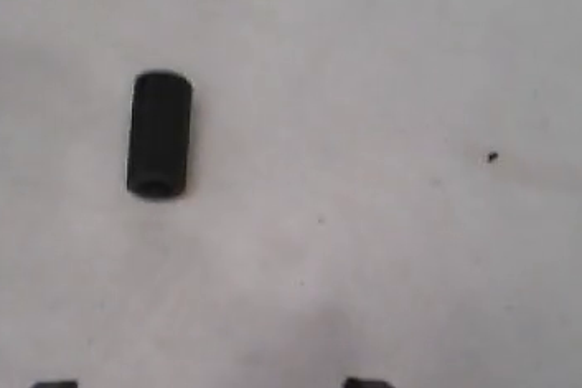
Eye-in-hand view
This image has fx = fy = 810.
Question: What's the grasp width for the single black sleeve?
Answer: Roughly 1.8 centimeters

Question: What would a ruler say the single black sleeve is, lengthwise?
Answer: Roughly 3.9 centimeters

